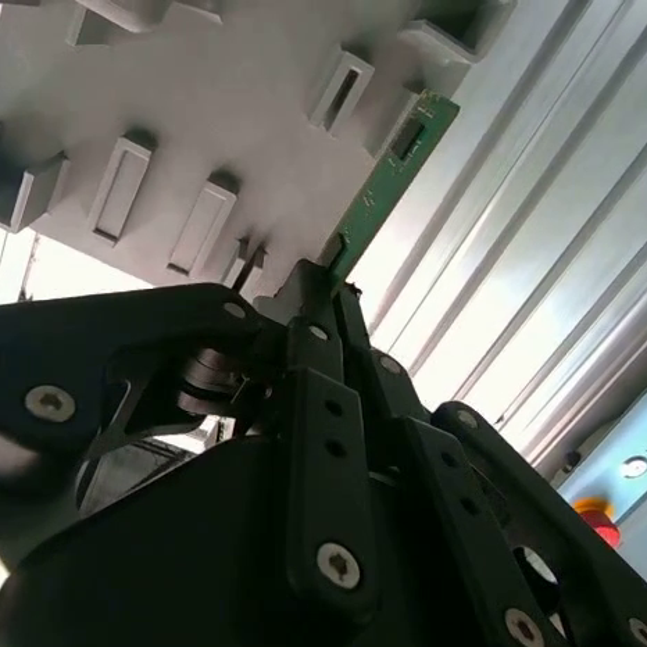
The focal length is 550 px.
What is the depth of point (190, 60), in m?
0.262
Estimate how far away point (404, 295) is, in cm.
33.1
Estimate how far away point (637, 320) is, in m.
0.338
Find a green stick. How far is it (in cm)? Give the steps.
Position in the image: (388, 178)
Endpoints: (327, 269), (444, 97)
Apparent size = sqrt((444 - 327)^2 + (269 - 97)^2) = 208 px
Real size: about 5.8 cm
Depth = focal length * real size / apparent size = 550 * 5.8 / 208 = 15.3 cm
